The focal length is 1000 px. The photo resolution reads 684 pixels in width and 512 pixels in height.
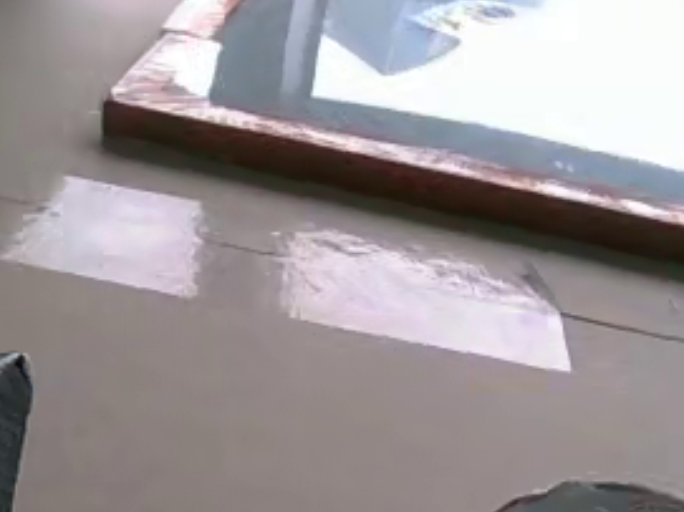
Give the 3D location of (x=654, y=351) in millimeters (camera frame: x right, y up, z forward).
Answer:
(96, -30, 309)

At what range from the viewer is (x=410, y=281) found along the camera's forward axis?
1.063 feet

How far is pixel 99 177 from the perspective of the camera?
0.35 m

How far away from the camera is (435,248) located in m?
0.34

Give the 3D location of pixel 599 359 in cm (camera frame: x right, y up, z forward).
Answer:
(7.7, -3.2, 30.2)

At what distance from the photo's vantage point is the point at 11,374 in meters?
0.10

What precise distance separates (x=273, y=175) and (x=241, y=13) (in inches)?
5.59

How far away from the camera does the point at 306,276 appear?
317mm

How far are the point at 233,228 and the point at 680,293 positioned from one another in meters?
0.15

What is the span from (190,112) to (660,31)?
297 millimetres

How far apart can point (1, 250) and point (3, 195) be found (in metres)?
0.03

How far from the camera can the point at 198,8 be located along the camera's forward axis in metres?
0.48

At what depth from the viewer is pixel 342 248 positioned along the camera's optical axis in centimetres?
33.4

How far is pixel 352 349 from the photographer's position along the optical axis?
11.46 inches

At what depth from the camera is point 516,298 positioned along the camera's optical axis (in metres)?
0.32

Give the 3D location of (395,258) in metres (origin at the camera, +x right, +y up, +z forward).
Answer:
(0.017, -0.001, 0.333)
